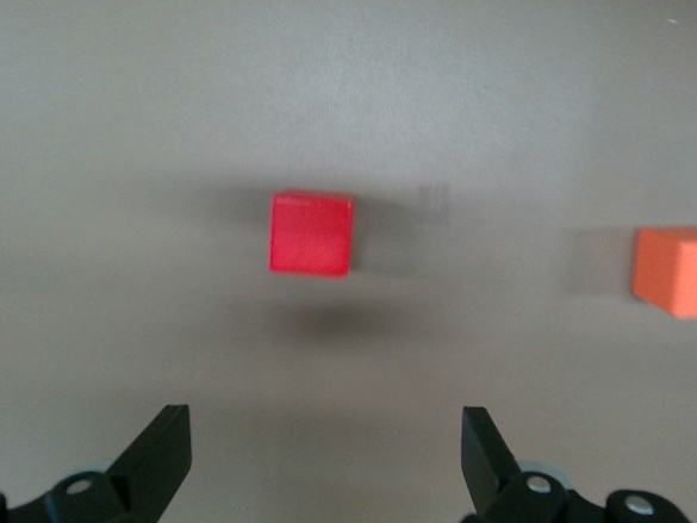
Compared with the fingertips, the red block sits off to the side by 16 millimeters to the left.
The red block appears at a camera distance of 290 millimeters.
In the camera picture, the vertical way to aim at the red block is up.
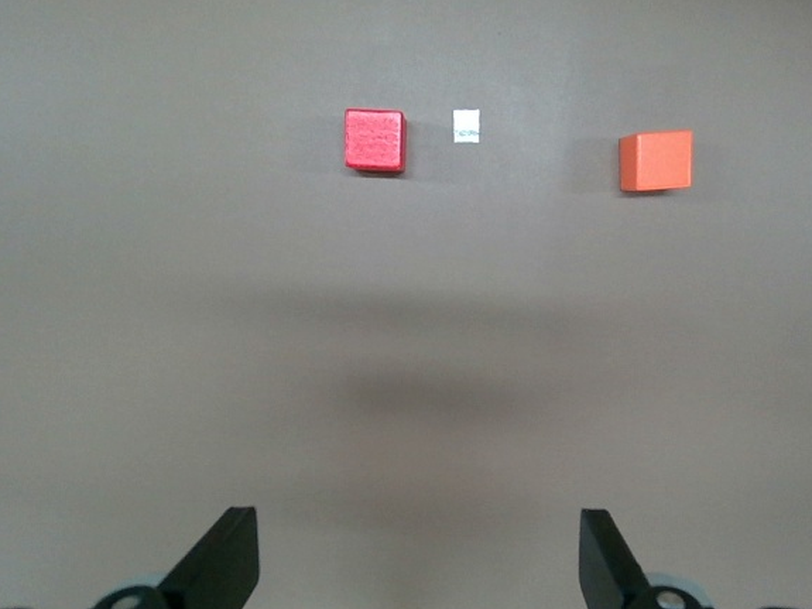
Compared with the fingertips, the small white scrap near [469, 127] sits off to the side by 24 millimeters to the right.
The small white scrap near [469, 127] appears at a camera distance of 519 millimeters.
In the camera picture, the vertical way to aim at the small white scrap near [469, 127] is up.
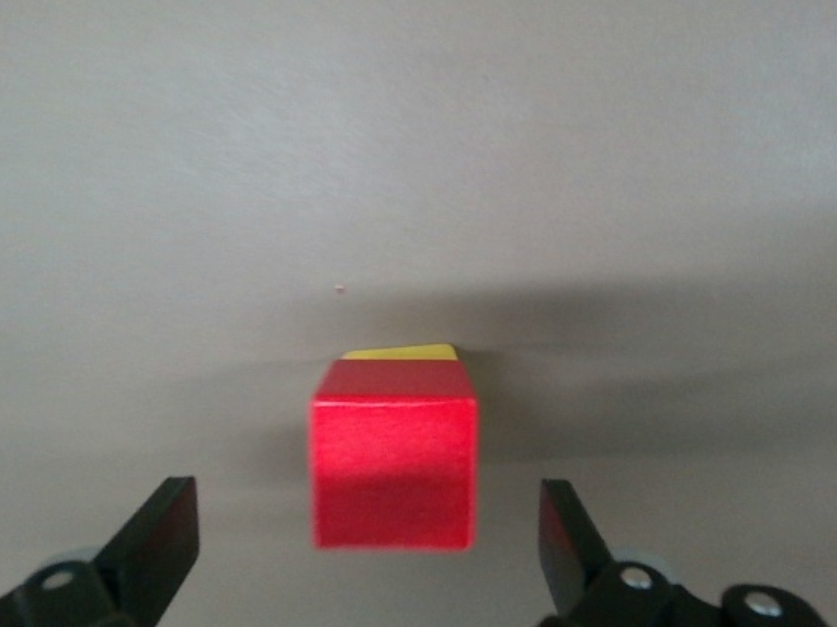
Compared with the fingertips, the yellow cube near [398, 352] sits off to the side by 6 millimeters to the right.
The red block near [392, 467] appears at a camera distance of 181 millimeters.
In the camera picture, the vertical way to aim at the yellow cube near [398, 352] is up.
